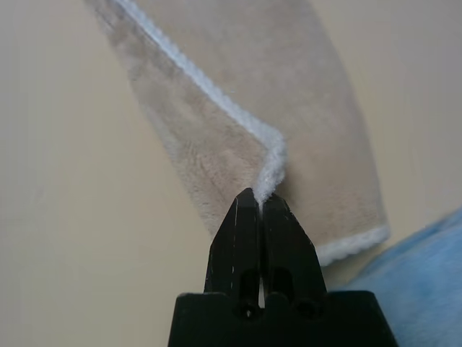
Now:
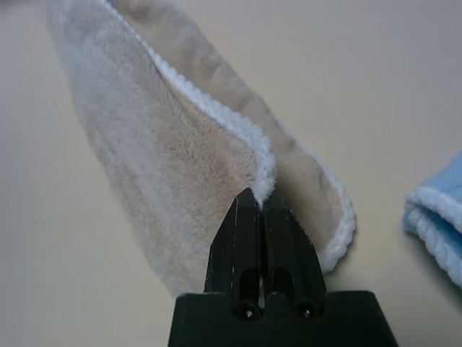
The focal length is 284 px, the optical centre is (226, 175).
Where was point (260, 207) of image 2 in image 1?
on the gripper
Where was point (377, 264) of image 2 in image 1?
hidden
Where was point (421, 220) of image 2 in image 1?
hidden
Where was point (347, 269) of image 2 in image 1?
hidden
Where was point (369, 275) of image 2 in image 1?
hidden
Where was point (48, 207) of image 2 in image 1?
out of view
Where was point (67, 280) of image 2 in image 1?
out of view
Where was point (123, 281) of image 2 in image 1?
[48, 302]
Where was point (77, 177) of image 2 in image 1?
[14, 172]
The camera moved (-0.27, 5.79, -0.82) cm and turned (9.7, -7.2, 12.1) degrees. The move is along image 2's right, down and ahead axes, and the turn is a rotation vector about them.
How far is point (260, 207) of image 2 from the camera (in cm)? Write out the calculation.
In image 1: it moves with the camera, so can't triangulate
Depth ≈ 11.1 cm
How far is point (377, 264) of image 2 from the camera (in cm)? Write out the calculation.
In image 1: hidden, so can't triangulate
Depth ≈ 15.8 cm
